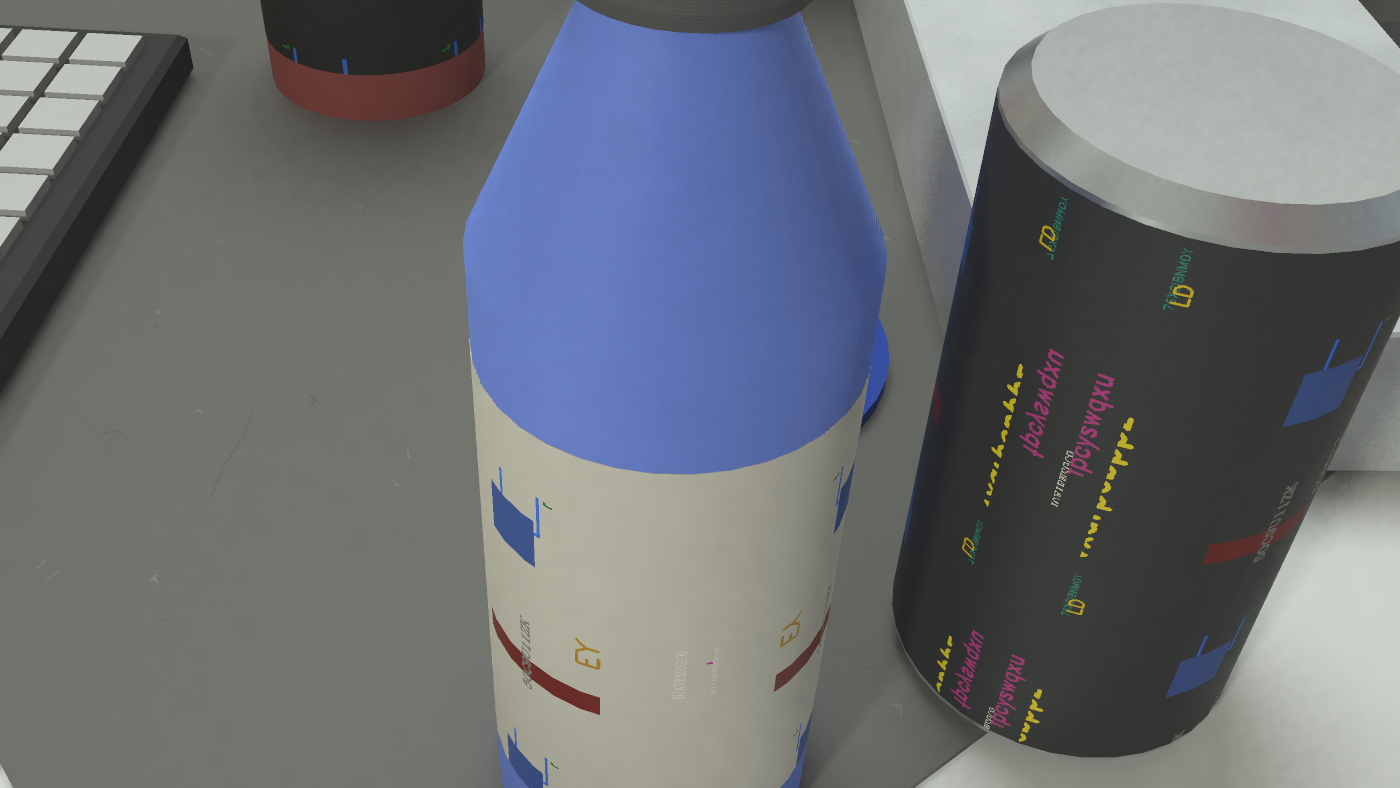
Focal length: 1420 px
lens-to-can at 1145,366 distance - 201 millimeters.
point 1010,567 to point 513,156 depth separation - 65 millimeters.
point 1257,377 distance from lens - 199 millimeters.
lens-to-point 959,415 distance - 235 millimeters.
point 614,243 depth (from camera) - 162 millimeters.
